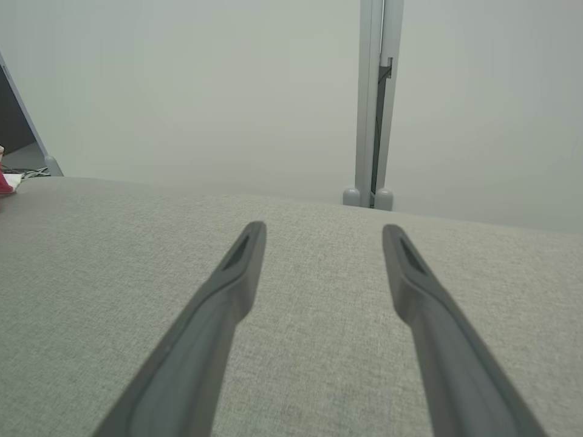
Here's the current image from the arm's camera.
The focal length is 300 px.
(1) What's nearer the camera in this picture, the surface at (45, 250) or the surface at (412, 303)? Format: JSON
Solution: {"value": "surface at (412, 303)"}
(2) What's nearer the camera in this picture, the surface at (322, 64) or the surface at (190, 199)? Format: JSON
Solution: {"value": "surface at (190, 199)"}
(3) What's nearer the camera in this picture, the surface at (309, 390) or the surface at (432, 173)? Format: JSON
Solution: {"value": "surface at (309, 390)"}
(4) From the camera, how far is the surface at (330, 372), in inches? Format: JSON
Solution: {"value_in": 7.0}
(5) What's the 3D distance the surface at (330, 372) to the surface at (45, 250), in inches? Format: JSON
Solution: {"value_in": 12.1}
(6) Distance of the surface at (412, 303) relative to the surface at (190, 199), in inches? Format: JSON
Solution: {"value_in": 14.5}
